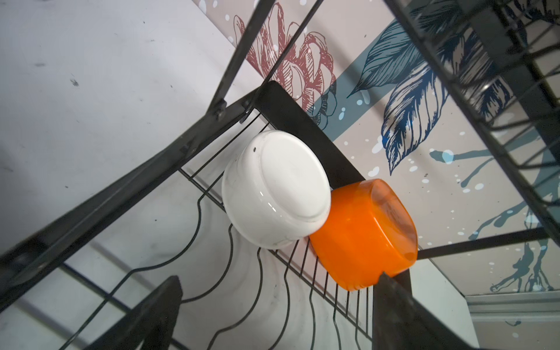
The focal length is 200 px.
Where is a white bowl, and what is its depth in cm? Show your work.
Location: (275, 184)
Edges: (247, 145), (302, 237)
Apparent size = √((302 - 247)² + (237 - 145)²) = 107 px
Real size ≈ 8.8 cm
Depth = focal length · real size / apparent size = 200 · 8.8 / 107 = 16.4 cm
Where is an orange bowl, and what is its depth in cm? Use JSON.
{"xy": [364, 243], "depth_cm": 19.7}
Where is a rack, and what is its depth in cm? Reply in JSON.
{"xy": [57, 241], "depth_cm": 8.4}
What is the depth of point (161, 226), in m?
0.169
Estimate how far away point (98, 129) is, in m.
0.174
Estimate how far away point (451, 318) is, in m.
0.408
